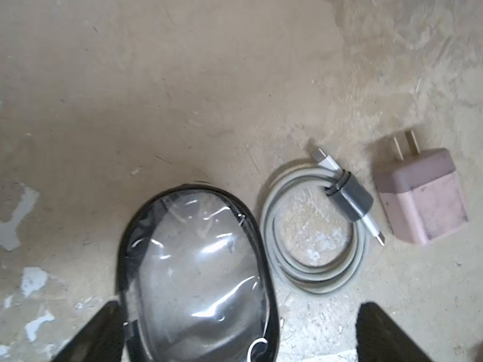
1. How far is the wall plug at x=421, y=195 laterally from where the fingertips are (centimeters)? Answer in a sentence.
The lateral shift required before the jaws line up with the wall plug at x=421, y=195 is 10.6 cm right.
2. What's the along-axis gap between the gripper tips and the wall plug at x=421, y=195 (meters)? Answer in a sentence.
Ignoring sideways offset, the wall plug at x=421, y=195 is ahead of the fingertips along the tool axis by 0.088 m.
